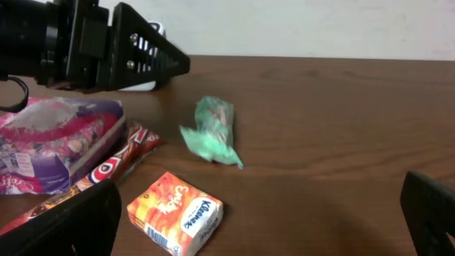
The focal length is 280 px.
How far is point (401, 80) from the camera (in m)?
0.525
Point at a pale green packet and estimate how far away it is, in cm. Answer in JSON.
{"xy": [208, 140], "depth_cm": 31.5}
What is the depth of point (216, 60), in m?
0.591
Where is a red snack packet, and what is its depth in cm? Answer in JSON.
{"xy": [142, 139], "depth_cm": 32.9}
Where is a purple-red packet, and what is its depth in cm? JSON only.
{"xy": [47, 143], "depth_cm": 27.0}
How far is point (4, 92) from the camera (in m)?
0.476
